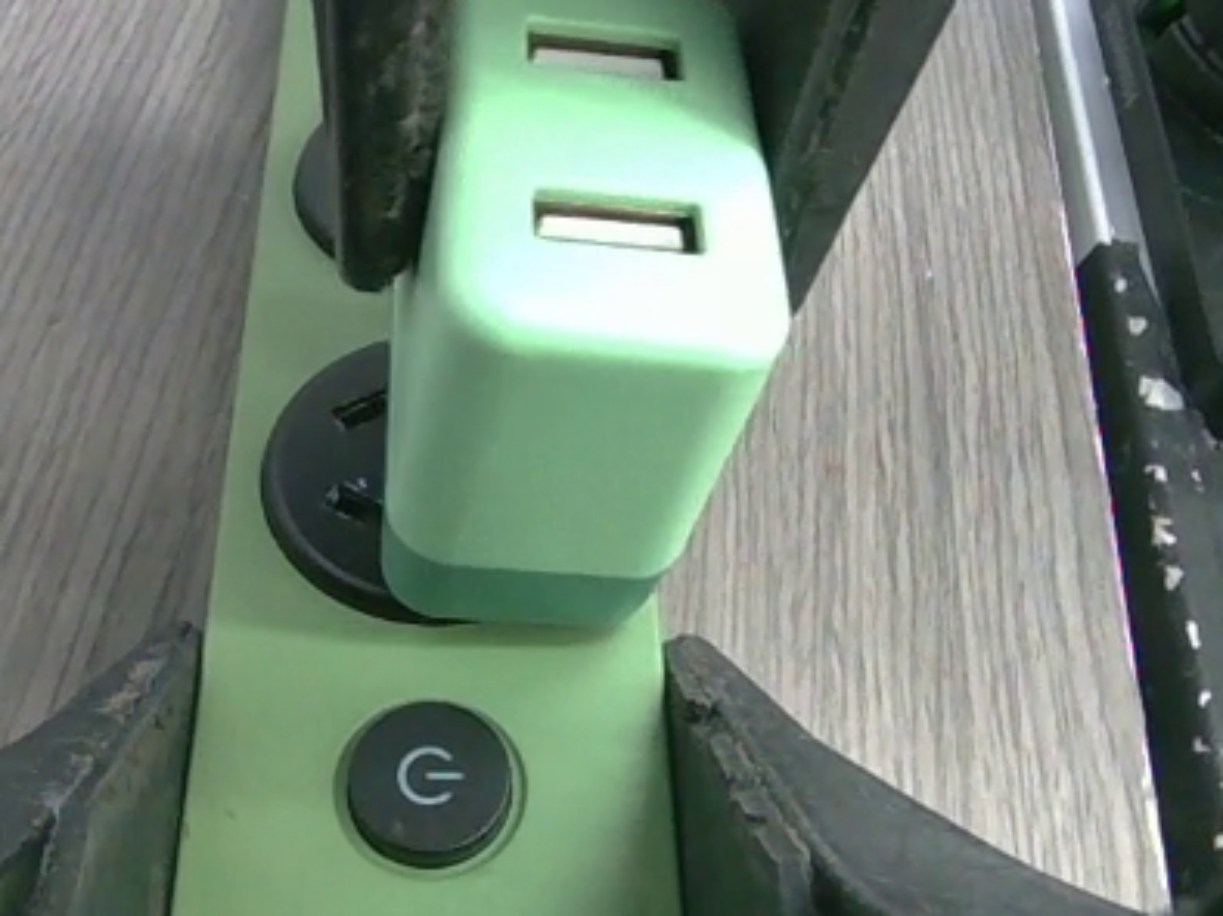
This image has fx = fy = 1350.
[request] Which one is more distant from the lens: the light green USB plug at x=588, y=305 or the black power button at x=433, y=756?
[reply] The black power button
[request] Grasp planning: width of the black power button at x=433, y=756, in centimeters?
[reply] 1.5 cm
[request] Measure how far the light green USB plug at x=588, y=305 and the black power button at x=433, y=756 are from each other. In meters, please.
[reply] 0.048 m
